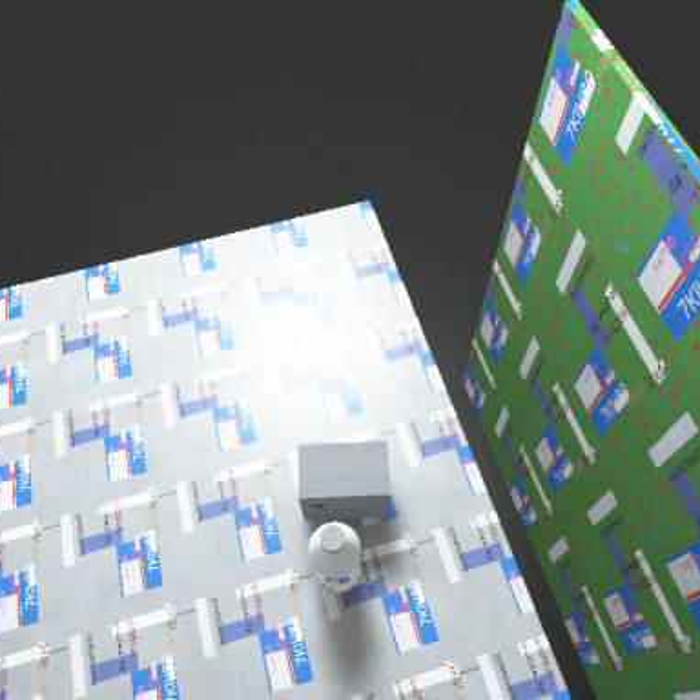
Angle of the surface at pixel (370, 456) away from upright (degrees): 90°
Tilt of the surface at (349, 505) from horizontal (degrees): 90°
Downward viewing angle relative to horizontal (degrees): 60°
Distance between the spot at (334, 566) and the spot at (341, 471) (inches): 5.2 inches
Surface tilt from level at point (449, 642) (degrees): 0°
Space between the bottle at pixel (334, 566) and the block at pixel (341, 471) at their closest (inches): 1.5 inches
